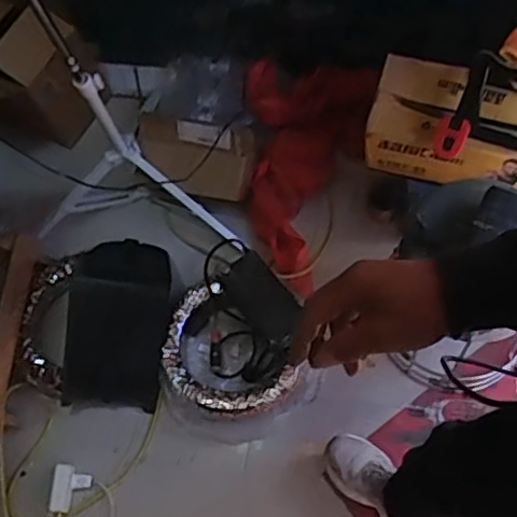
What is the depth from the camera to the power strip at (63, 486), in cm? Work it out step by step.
Edge pixels: (65, 464), (58, 513)
True size across the view ≈ 10.9 cm
Size in pixels = √((65 − 58)² + (513 − 464)²) = 49 px
Focal length ≈ 660 px
Distance from the camera = focal length × true size / size in pixels = 660 × 10.9 / 49 = 146.8 cm
